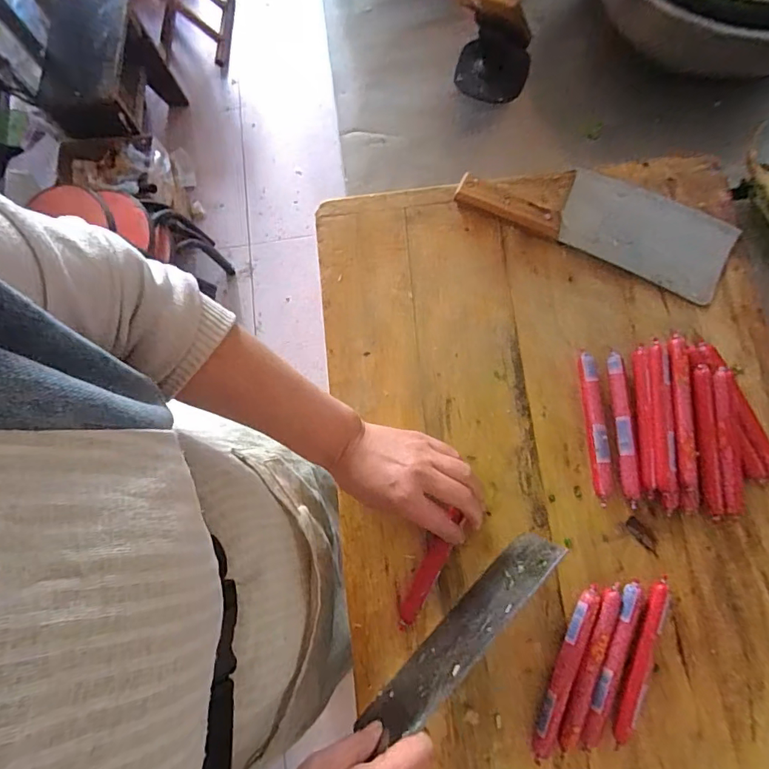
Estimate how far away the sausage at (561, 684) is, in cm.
40.0
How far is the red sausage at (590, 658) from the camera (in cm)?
39.8
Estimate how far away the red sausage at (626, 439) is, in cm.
43.5
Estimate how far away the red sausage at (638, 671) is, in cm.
39.4
